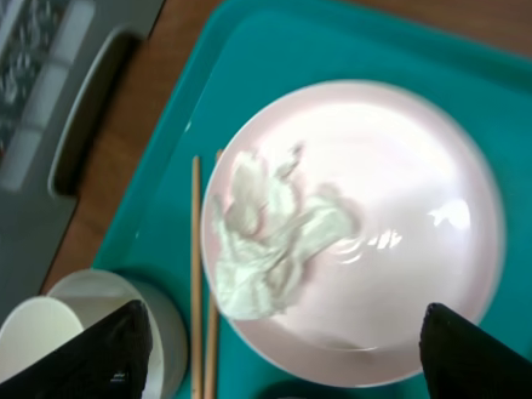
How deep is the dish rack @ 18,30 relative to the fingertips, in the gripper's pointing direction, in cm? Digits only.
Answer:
20.4
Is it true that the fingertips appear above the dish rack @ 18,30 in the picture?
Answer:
no
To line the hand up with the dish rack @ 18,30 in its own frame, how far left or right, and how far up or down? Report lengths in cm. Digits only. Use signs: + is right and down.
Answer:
[-17.8, -5.3]
